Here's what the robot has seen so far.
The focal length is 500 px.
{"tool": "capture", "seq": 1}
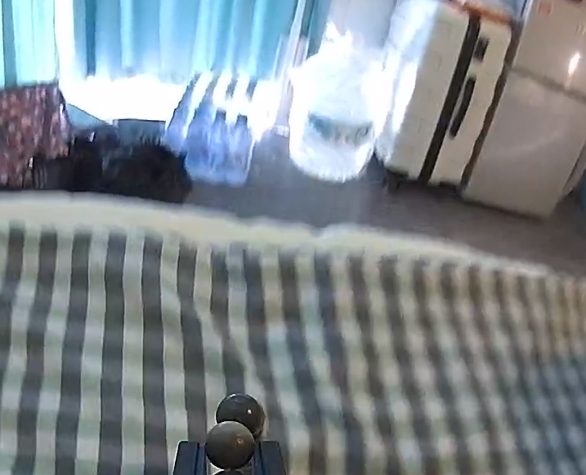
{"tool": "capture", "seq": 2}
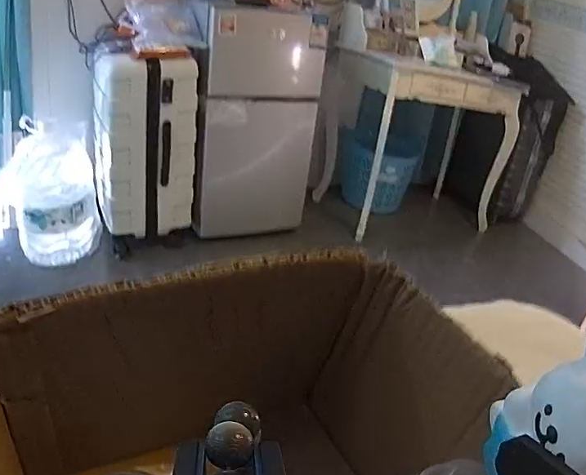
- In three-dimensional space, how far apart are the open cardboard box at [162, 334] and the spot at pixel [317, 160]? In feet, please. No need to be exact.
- 6 ft
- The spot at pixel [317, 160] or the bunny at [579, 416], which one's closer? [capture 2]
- The bunny at [579, 416]
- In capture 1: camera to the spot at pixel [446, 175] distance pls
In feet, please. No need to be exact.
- 5 ft
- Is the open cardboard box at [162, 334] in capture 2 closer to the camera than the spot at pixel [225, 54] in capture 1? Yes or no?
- Yes
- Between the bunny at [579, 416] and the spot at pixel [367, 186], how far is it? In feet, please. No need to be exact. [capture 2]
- 6 ft
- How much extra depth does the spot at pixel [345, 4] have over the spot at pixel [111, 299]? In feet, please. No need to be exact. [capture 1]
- 5 ft
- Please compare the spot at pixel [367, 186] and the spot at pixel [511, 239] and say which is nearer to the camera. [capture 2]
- The spot at pixel [367, 186]
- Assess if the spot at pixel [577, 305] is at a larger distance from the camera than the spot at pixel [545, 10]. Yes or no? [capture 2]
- No
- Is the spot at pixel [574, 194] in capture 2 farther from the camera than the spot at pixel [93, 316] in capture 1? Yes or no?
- Yes
